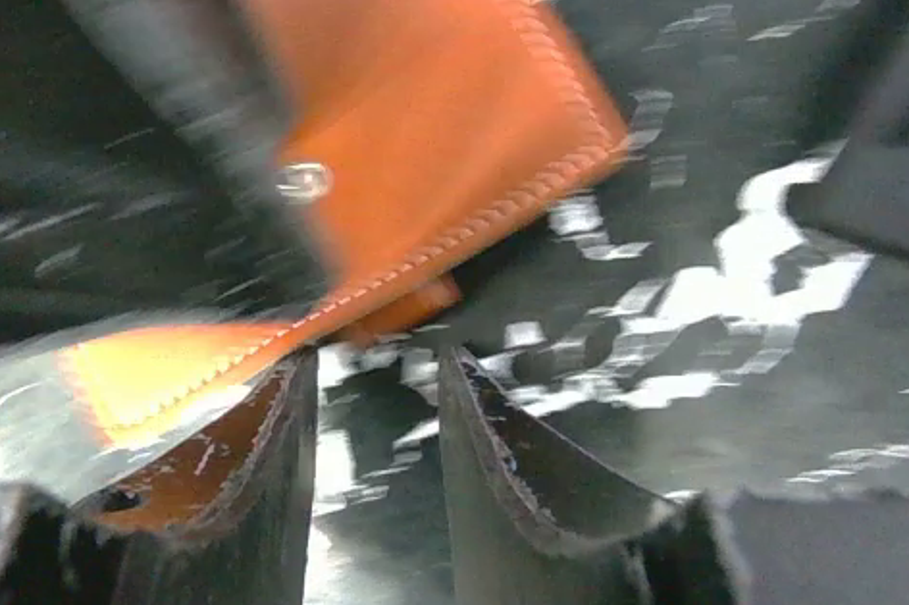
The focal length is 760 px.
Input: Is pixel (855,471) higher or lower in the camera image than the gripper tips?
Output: In the camera image, pixel (855,471) appears lower than the gripper tips.
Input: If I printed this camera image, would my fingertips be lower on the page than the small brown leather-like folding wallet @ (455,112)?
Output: Yes.
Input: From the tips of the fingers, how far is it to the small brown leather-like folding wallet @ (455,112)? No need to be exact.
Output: Around 52 millimetres to the small brown leather-like folding wallet @ (455,112).
